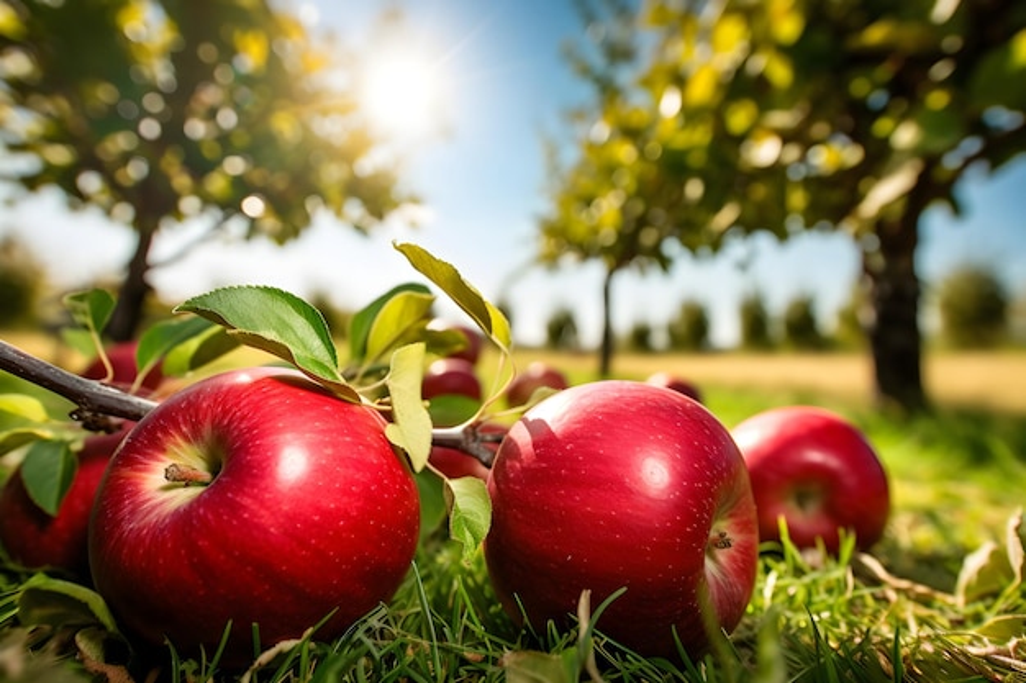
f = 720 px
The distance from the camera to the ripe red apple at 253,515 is 7 in.
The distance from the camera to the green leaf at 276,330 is 7 in.
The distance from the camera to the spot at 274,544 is 7 in.
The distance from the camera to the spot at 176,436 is 7 in.
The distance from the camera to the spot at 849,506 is 10 in.
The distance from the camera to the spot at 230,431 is 7 in.
